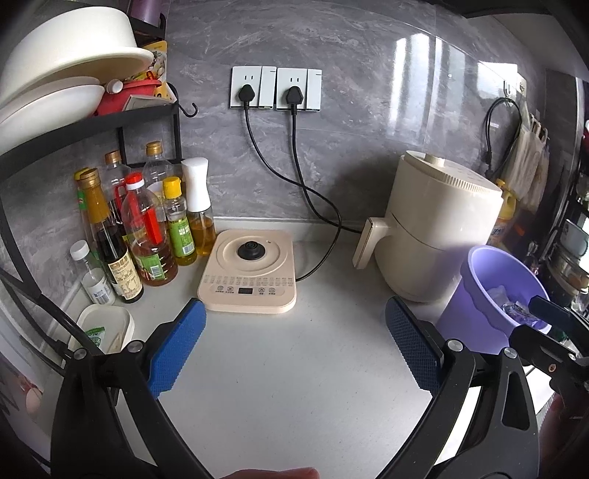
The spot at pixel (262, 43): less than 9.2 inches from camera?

No.

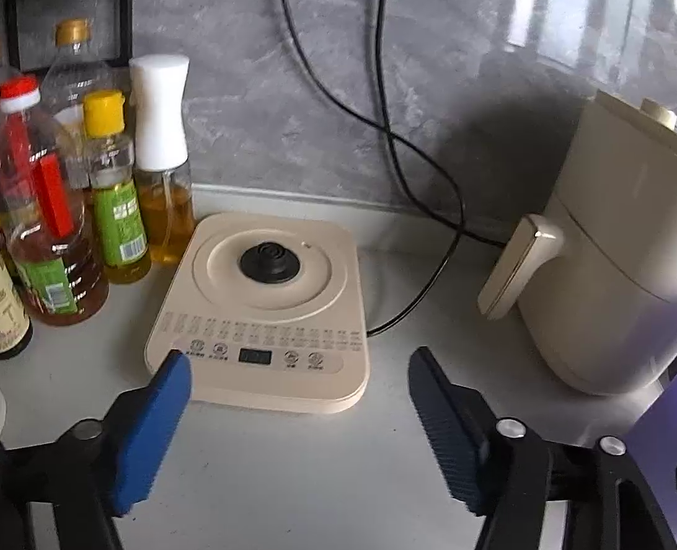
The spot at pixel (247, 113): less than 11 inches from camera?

No.

